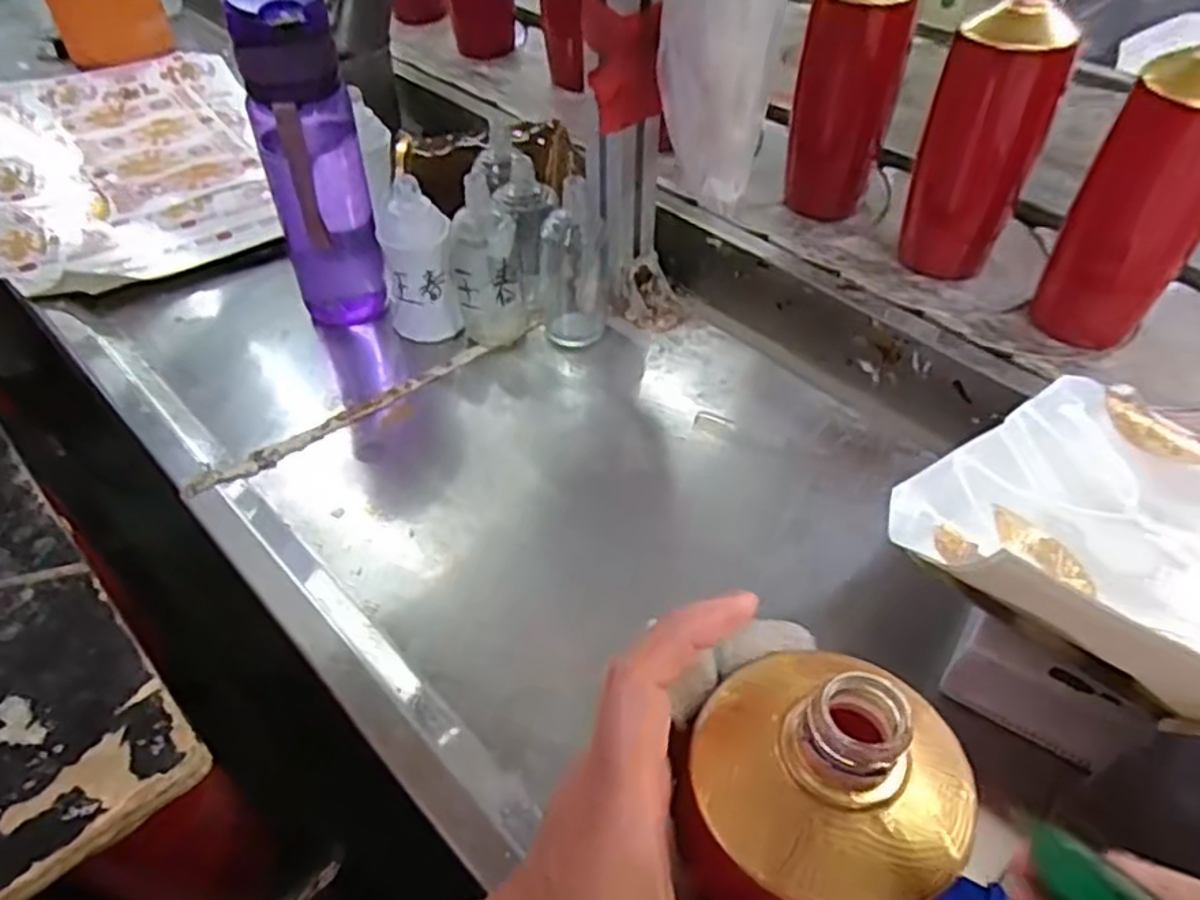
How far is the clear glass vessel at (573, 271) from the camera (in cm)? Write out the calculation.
Edge pixels: (565, 207), (575, 351)
Real size ~ 11.5 cm
Apparent size = sqrt((575 - 565)**2 + (351 - 207)**2) = 144 px
Focal length ~ 770 px
Distance from the camera = focal length * real size / apparent size = 770 * 11.5 / 144 = 61.5 cm
